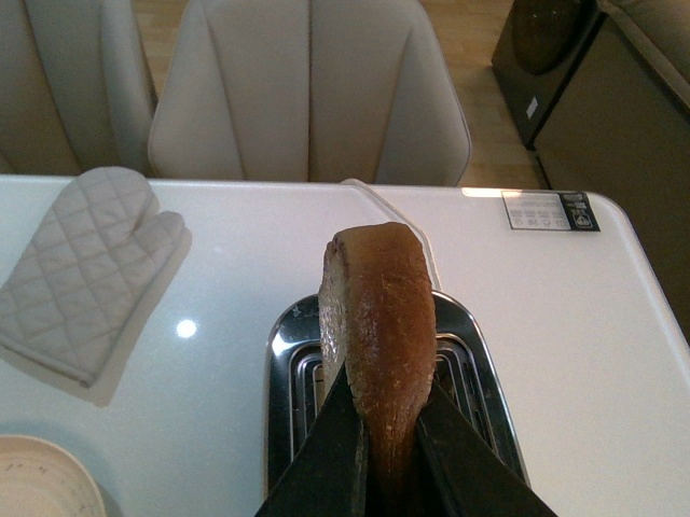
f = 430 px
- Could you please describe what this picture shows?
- A dark gripper holds a slice of bread above a shiny metal-rimmed object on a white table, with a quilted oven mitt to the left and light upholstered chairs behind.
- I want to know how far the spot @ x=289, y=361 is from the bread @ x=377, y=307. Give it in m. Roughly is fine.
- 0.20 m
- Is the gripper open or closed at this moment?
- The gripper is closed around the item it is holding.
- Is distance camera to the spot @ x=289, y=361 smaller than 0.12 m?
- no
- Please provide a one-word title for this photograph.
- Bread
- Which sits further from the lens, the bread @ x=377, y=307 or the point at x=664, y=416?
- the point at x=664, y=416
